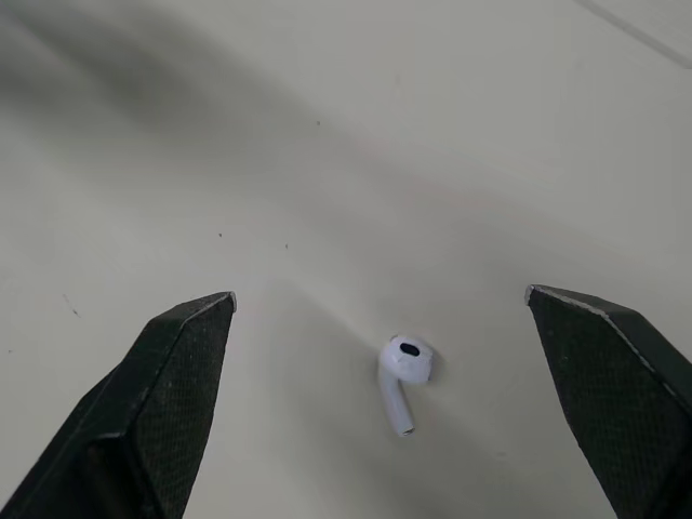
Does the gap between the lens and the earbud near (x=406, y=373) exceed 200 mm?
no
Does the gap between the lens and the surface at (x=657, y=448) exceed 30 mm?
yes
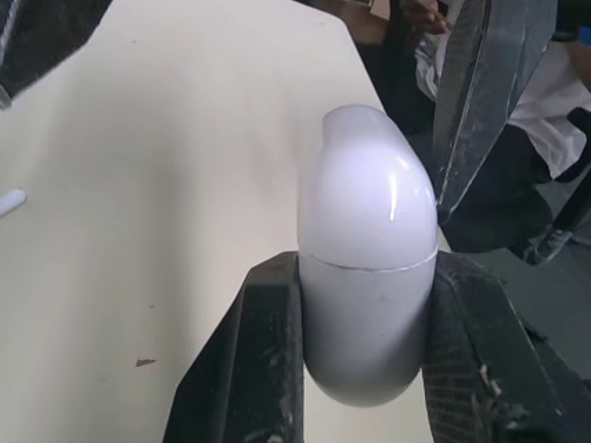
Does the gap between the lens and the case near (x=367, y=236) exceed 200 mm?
no
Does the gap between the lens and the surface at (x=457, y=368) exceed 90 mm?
no
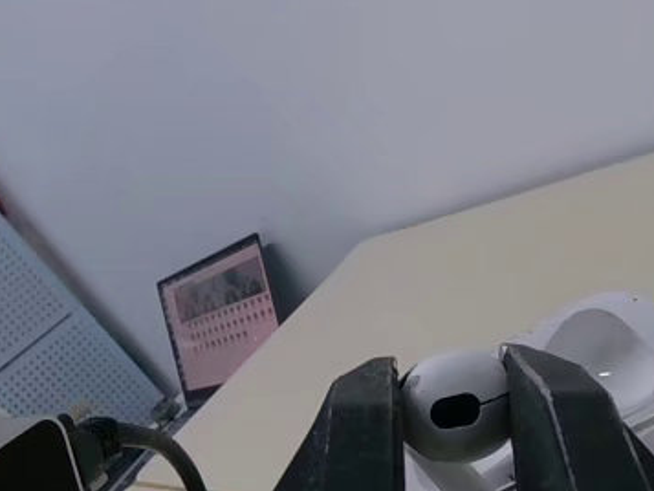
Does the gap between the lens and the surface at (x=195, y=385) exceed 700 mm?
yes
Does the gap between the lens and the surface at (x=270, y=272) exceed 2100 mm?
no
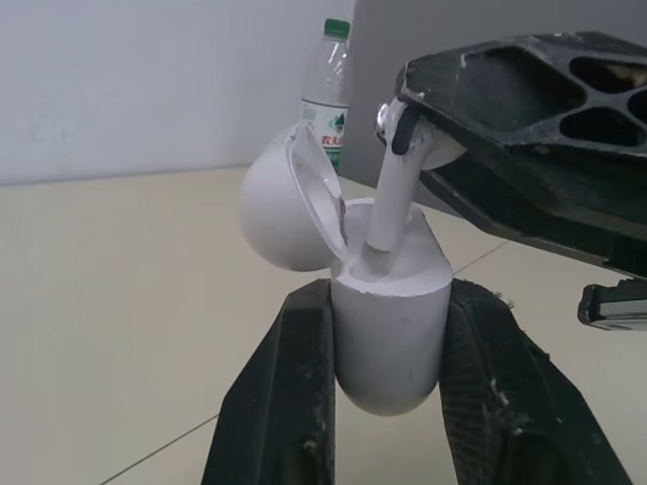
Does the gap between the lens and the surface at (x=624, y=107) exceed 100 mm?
no
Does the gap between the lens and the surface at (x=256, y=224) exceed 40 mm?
yes
